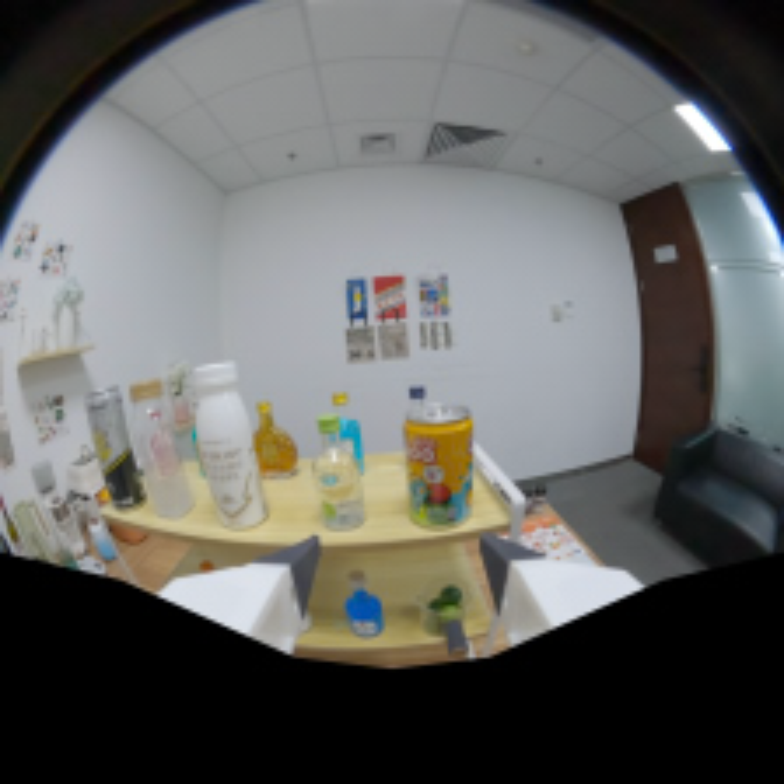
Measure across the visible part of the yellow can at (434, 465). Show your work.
True size ≈ 4.8 cm
Opposite edges: (407, 465), (470, 465)
Size in pixels = 470 − 407 = 63 px
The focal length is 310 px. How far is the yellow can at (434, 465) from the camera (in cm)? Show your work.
Depth = focal length × true size ÷ size in pixels = 310 × 4.8 ÷ 63 = 23.6 cm
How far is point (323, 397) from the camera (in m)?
2.063
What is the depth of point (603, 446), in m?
2.272
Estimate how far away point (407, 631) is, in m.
0.276
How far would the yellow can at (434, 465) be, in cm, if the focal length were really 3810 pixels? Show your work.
Depth = focal length × true size ÷ size in pixels = 3810 × 4.8 ÷ 63 = 290.3 cm
